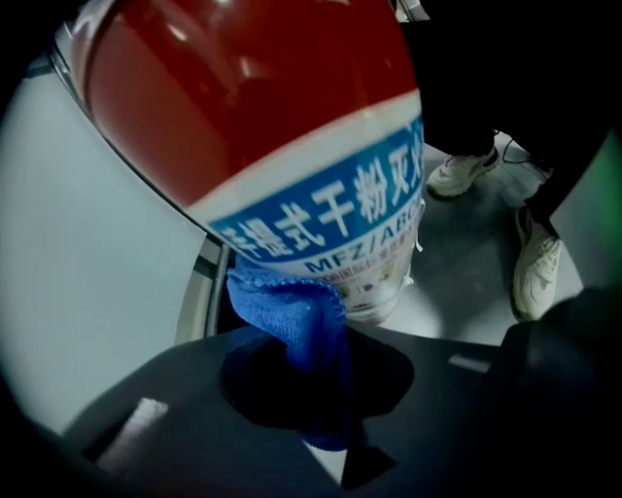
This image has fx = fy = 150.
| range to pixel <290, 349> | 2.8 in |
| sensor-to-pixel <275, 333> distance | 2.7 in |
| depth of pixel <297, 328> | 2.7 in |
